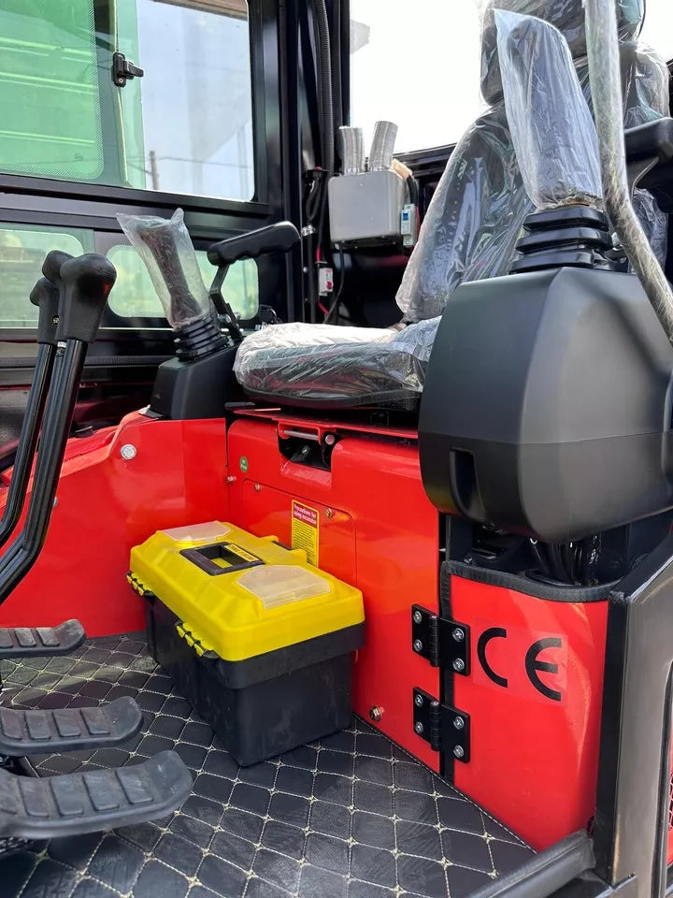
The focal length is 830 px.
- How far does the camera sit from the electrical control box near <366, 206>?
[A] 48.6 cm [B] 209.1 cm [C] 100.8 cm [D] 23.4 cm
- B
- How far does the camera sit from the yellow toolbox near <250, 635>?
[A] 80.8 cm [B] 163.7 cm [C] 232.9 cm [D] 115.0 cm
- D
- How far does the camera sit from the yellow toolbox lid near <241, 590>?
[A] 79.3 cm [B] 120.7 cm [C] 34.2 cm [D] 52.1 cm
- B
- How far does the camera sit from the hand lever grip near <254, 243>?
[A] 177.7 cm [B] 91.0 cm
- A
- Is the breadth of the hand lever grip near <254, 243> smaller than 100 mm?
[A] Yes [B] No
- A
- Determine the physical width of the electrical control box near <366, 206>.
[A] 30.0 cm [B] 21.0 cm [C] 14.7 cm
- B
